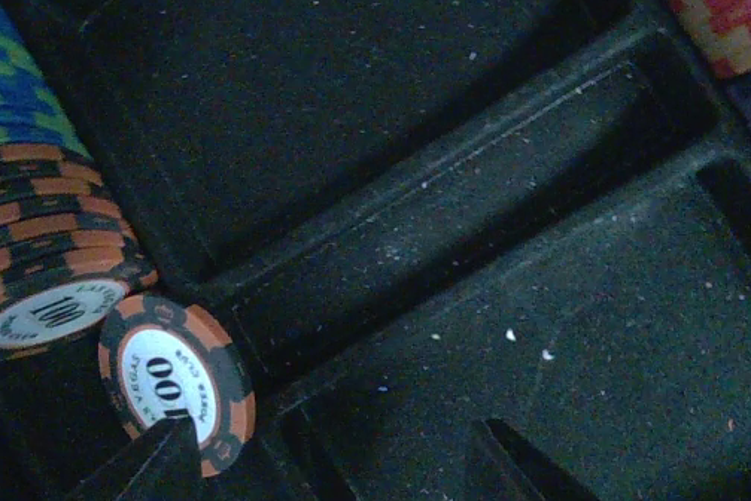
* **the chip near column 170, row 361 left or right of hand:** left
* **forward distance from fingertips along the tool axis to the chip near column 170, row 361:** 25 mm
